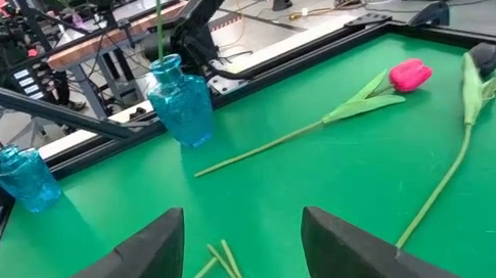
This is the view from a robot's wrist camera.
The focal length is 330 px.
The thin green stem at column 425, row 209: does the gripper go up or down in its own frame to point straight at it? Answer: down
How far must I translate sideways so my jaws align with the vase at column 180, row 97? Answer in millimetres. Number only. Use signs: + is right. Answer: -50
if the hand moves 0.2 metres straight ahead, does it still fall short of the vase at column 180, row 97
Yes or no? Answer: yes
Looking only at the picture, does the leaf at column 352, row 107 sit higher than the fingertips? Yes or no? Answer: yes
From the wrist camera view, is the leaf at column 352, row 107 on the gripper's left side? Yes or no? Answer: no
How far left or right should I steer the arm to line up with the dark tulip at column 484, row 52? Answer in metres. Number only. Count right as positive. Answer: +0.312
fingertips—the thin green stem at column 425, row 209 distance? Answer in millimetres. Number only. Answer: 247
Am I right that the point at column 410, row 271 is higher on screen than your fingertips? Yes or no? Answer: no
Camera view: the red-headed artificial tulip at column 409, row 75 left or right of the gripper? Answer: right
